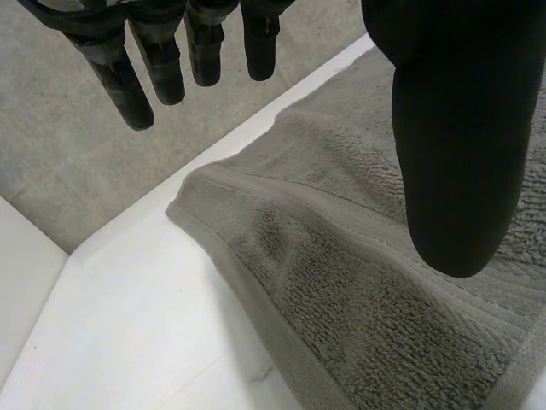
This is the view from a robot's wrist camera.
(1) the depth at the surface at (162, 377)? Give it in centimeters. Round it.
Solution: 20
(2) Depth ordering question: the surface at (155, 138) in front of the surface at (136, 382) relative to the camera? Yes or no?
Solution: no
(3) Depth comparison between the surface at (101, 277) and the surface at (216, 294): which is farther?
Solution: surface at (101, 277)
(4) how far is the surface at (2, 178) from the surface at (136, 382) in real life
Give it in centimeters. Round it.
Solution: 57
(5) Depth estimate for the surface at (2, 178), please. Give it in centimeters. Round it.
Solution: 59
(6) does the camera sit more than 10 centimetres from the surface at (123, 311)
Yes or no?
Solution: yes
